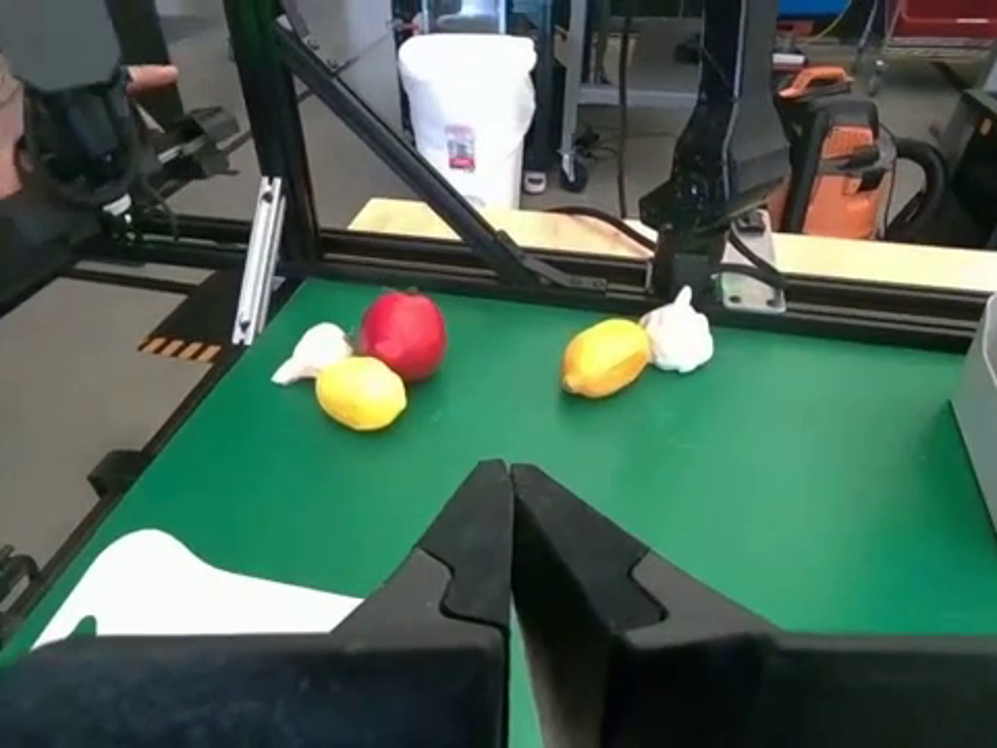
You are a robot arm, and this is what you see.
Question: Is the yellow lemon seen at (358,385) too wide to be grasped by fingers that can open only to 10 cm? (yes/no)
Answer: No

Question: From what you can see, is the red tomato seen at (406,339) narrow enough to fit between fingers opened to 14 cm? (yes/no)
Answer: Yes

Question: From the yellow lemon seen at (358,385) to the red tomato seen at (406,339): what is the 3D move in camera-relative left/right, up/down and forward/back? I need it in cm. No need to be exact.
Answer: 3 to the right, 3 up, 2 forward

